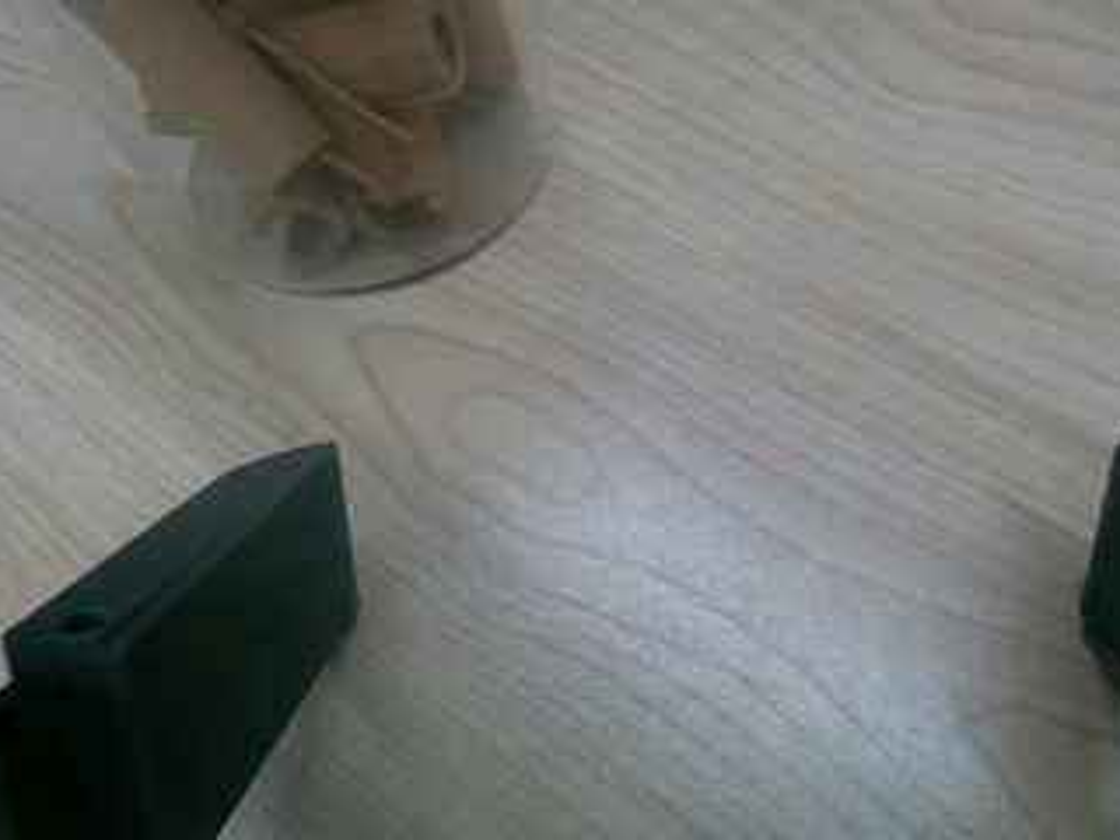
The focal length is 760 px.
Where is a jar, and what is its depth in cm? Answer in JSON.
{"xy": [327, 127], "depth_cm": 9.8}
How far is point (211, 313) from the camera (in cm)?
11.7
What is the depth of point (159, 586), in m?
0.06
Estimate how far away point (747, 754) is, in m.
0.09
